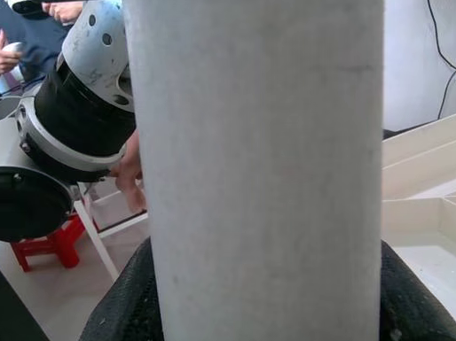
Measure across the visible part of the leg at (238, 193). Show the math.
True size ≈ 4.0 cm
Edges: (146, 193), (380, 193)
Size in pixels = 380 - 146 = 234 px
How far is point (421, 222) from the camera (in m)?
0.332
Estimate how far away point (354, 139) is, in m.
0.057
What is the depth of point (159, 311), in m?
0.065
